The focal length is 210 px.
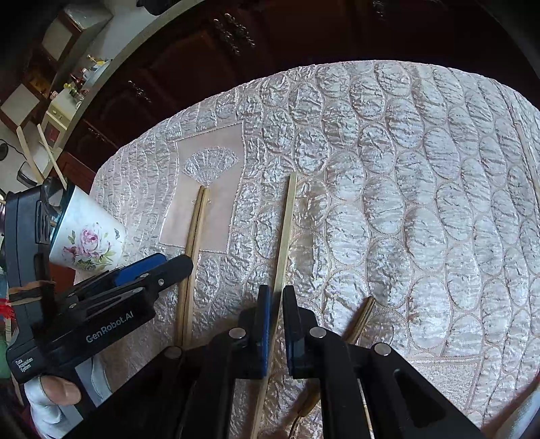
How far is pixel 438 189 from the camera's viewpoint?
4.50 inches

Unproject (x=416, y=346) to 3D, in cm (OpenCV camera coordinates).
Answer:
(8.5, 6.3, 8.9)

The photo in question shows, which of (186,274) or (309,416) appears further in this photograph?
(186,274)

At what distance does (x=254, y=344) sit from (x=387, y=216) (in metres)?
0.117

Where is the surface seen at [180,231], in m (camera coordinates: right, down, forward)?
(-0.095, -0.009, 0.201)

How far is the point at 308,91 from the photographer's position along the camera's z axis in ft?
0.494

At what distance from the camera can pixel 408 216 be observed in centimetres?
12.1

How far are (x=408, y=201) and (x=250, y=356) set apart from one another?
0.138 metres

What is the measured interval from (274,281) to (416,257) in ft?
0.325

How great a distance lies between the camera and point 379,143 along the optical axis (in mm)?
137

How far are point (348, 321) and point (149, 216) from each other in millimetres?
255

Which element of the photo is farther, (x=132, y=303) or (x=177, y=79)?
(x=177, y=79)

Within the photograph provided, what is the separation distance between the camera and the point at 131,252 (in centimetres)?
23.5

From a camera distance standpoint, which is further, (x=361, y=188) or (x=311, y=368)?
(x=361, y=188)

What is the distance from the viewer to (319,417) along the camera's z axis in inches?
3.68

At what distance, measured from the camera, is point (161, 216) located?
0.225 metres

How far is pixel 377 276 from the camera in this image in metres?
0.118

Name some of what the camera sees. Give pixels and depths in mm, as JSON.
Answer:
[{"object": "single chopstick", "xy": [287, 229], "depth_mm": 155}]
